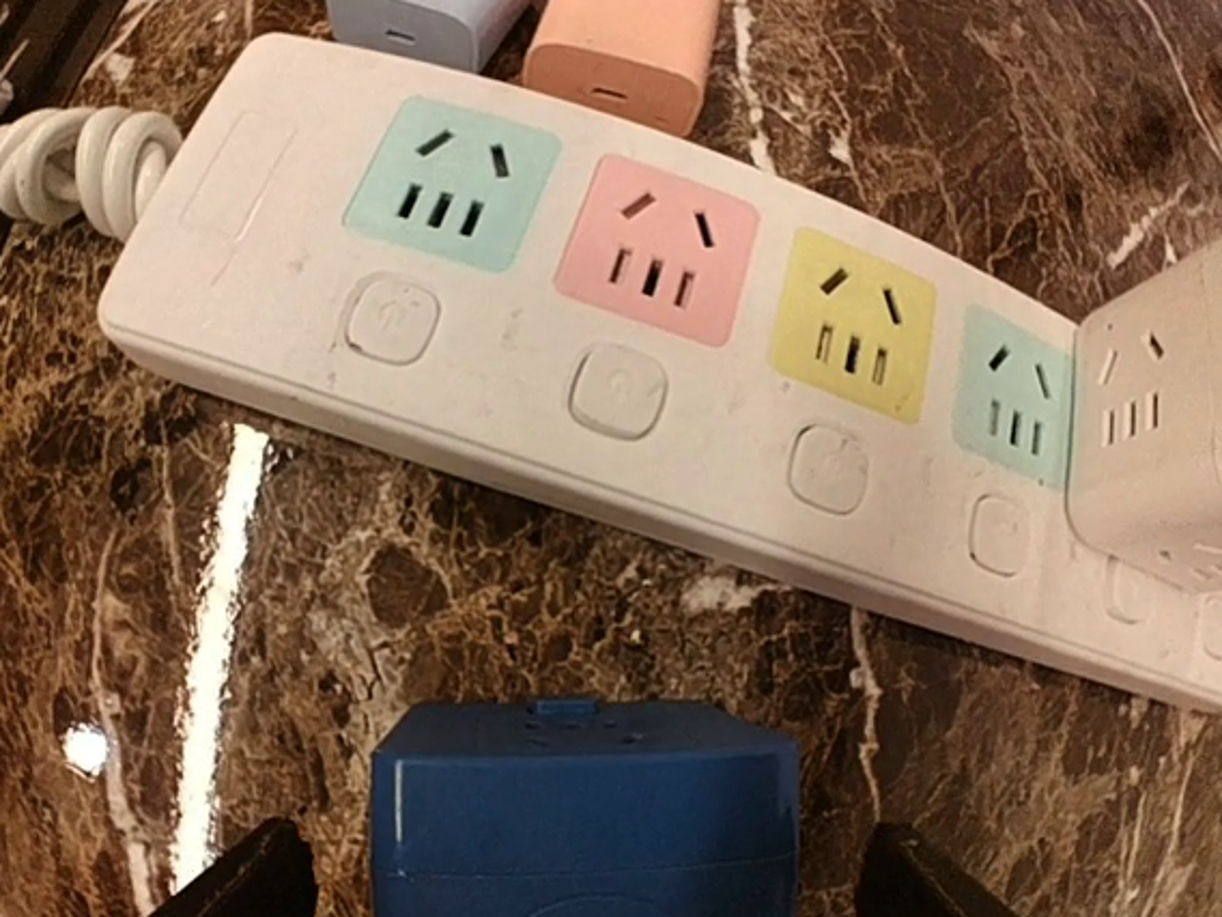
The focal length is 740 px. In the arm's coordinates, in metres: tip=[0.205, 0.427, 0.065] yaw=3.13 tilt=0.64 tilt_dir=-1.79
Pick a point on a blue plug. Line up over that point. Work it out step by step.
Blue plug: at (579, 853)
Spot straight below the gripper: (589, 869)
Offset right in the picture ≈ -0.003 m
Offset up in the picture ≈ 0.005 m
Picture right, in the arm's axes = (cos(yaw), sin(yaw)) = (cos(3.13), sin(3.13)) = (-1.000, 0.012)
Picture up, in the arm's axes = (-sin(yaw), cos(yaw)) = (-0.012, -1.000)
Move = offset right · picture right + offset up · picture up = -0.003 · (-1.000, 0.012) + 0.005 · (-0.012, -1.000) = (0.003, -0.005) m
Goal = tip + move = (0.205, 0.427) + (0.003, -0.005) = (0.208, 0.422) m
Length of the move = √(0.003² + (-0.005)²) = 0.006 m
Already lined up (within 0.02 m)? 0.006 < 0.02, so yes
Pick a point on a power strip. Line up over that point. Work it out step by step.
Power strip: at (504, 287)
Spot straight below the gripper: (589, 869)
Offset right in the picture ≈ -0.012 m
Offset up in the picture ≈ 0.094 m
Picture right, in the arm's axes = (cos(yaw), sin(yaw)) = (cos(3.13), sin(3.13)) = (-1.000, 0.012)
Picture up, in the arm's axes = (-sin(yaw), cos(yaw)) = (-0.012, -1.000)
Move = offset right · picture right + offset up · picture up = -0.012 · (-1.000, 0.012) + 0.094 · (-0.012, -1.000) = (0.011, -0.094) m
Goal = tip + move = (0.205, 0.427) + (0.011, -0.094) = (0.216, 0.333) m
Length of the move = √(0.011² + (-0.094)²) = 0.095 m
Already lined up (within 0.02 m)? 0.095 ≥ 0.02, so no
